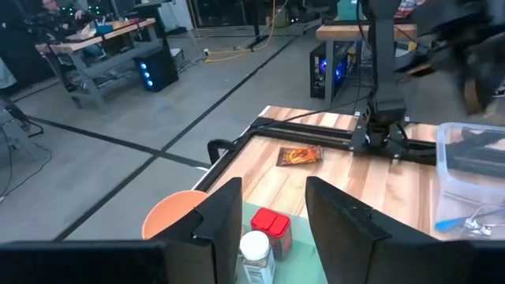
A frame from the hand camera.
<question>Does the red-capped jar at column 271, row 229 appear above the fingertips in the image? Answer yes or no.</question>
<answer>no</answer>
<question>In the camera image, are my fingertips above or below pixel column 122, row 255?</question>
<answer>above</answer>
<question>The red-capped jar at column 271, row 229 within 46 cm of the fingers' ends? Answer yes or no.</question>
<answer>yes</answer>
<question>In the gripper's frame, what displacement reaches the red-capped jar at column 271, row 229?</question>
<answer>right by 1.8 cm, then down by 23.5 cm, then forward by 27.2 cm</answer>
